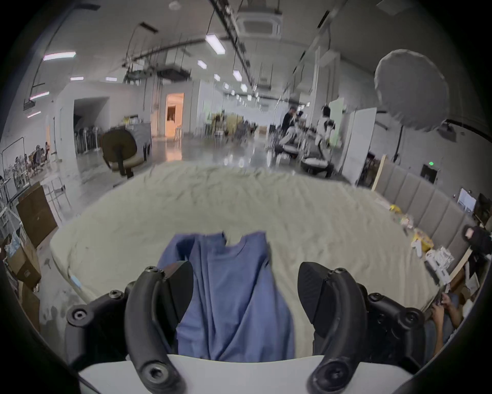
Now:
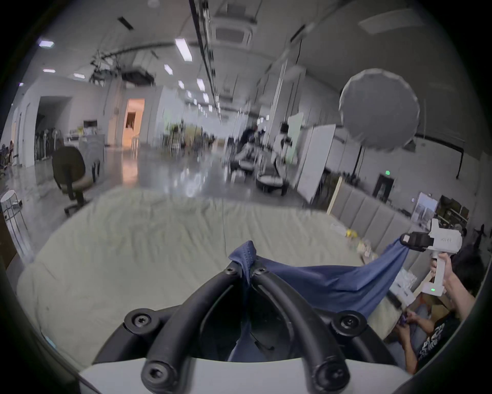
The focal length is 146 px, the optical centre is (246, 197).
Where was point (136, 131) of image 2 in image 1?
[178, 123]
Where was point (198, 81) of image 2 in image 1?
[234, 72]
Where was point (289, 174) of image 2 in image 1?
[333, 157]
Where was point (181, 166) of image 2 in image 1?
[224, 152]
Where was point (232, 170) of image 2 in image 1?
[277, 153]
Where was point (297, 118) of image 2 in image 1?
[338, 103]
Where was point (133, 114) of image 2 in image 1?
[173, 107]
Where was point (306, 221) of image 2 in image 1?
[352, 192]
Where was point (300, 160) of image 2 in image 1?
[344, 144]
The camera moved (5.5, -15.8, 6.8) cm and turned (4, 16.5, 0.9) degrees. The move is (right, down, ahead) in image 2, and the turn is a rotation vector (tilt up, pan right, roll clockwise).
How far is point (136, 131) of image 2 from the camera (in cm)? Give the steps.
Same point in image 1: (178, 123)
Lens distortion: too large to triangulate
Estimated depth ≈ 522.1 cm
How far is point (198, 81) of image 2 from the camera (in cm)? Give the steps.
Same point in image 1: (234, 72)
Lens distortion: too large to triangulate
Estimated depth ≈ 560.0 cm
